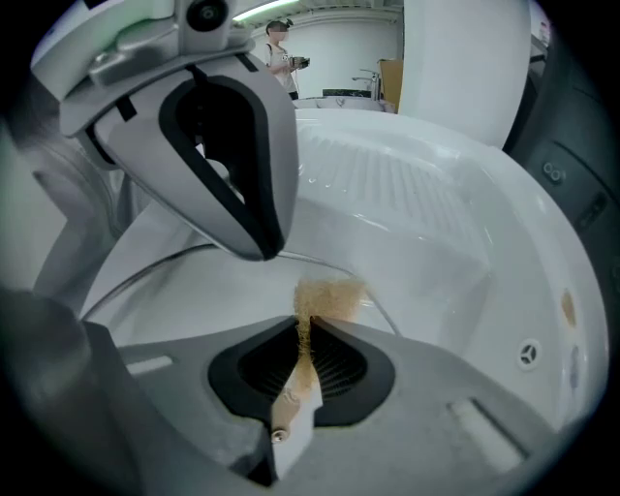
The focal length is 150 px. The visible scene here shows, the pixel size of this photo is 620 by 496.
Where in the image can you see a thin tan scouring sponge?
[334, 299]

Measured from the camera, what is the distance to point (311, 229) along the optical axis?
0.15 m

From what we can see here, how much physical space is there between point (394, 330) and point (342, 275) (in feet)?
0.33

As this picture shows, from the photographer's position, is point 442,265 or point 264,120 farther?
point 442,265

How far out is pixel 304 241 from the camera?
0.535 feet

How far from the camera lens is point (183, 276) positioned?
0.517 feet

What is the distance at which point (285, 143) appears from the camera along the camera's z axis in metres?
0.06

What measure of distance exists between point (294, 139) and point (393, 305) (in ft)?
0.66

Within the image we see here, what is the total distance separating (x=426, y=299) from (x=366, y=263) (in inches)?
3.96

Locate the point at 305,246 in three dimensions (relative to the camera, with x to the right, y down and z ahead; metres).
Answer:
(-0.002, 0.003, 0.165)

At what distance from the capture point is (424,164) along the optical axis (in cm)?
18.4

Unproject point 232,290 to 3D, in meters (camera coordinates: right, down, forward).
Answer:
(-0.088, 0.055, 0.158)

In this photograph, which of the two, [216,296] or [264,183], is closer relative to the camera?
[264,183]

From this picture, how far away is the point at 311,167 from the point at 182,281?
0.23 metres

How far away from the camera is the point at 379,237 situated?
0.439ft

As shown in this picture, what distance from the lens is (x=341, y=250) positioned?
15.4 cm

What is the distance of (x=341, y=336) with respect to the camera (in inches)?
2.78

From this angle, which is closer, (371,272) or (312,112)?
(371,272)

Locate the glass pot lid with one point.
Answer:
(185,301)
